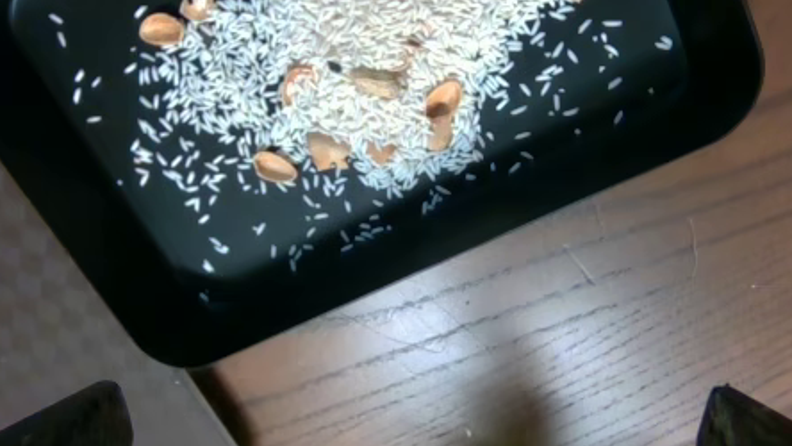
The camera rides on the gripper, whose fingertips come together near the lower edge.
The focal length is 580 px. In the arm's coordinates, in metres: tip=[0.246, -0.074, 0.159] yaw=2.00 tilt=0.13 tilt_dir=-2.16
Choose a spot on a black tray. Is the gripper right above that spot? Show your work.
Black tray: pixel (195, 314)
Where the gripper would land: (435, 183)
Error right in the picture: about -0.117 m
Error up in the picture: about -0.068 m
Picture right, in the arm's axes = (cos(yaw), sin(yaw)) = (cos(2.00), sin(2.00)) = (-0.416, 0.909)
Picture up, in the arm's axes = (-sin(yaw), cos(yaw)) = (-0.909, -0.416)
Move = error right * picture right + error up * picture up = -0.117 * (-0.416, 0.909) + (-0.068) * (-0.909, -0.416) = (0.110, -0.078) m
Goal = tip + move = (0.246, -0.074) + (0.110, -0.078) = (0.356, -0.152) m
Distance to move = sqrt(0.110^2 + (-0.078)^2) = 0.135 m
Lined up (within 0.02 m)? 0.135 >= 0.02, so no
